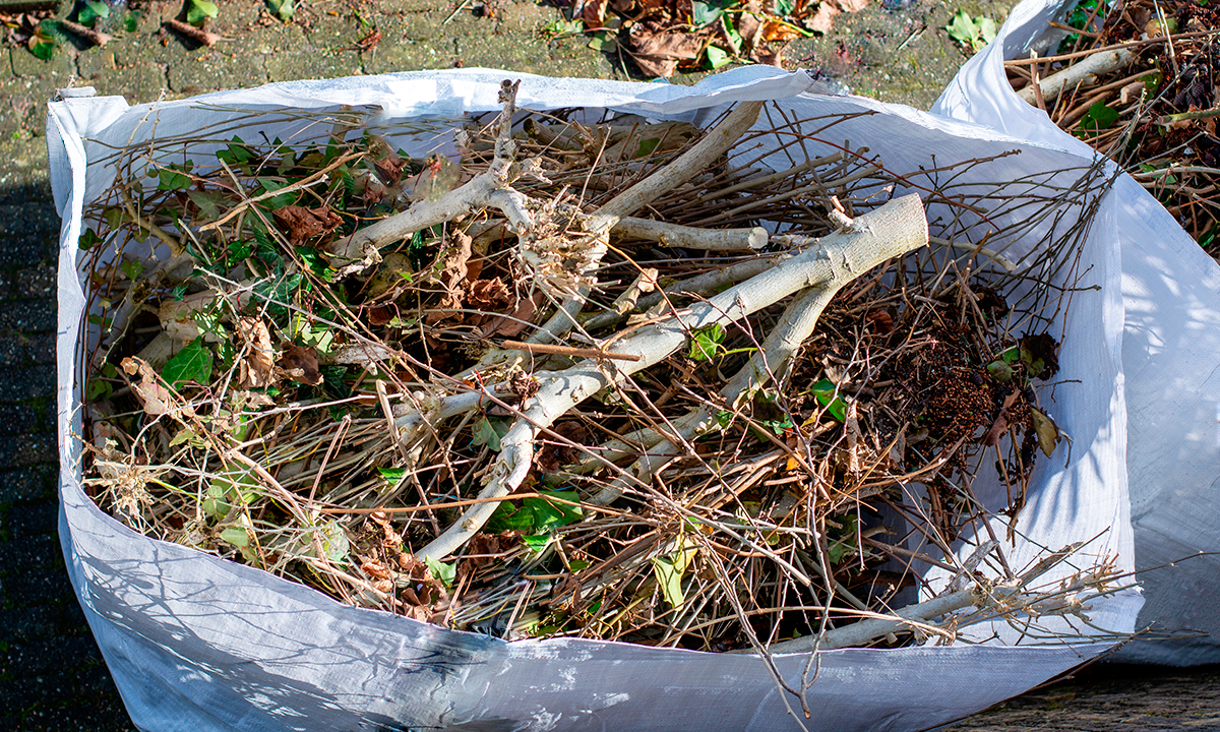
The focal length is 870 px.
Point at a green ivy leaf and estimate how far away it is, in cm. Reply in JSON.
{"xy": [673, 571], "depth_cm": 70.7}
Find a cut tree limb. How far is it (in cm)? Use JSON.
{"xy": [675, 330], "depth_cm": 70.7}
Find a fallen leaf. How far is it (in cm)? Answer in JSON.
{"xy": [451, 279], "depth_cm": 74.1}
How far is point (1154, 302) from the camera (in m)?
0.758
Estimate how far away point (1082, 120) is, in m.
0.888
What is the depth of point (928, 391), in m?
0.757
